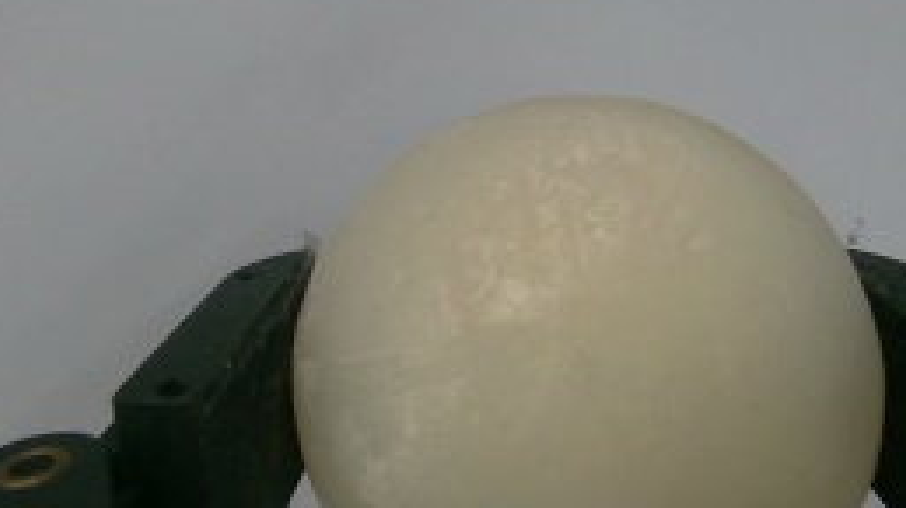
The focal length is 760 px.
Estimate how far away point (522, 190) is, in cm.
7.7
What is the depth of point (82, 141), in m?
0.175
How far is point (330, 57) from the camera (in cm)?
18.6
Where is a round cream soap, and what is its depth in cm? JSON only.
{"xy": [589, 380], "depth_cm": 7.0}
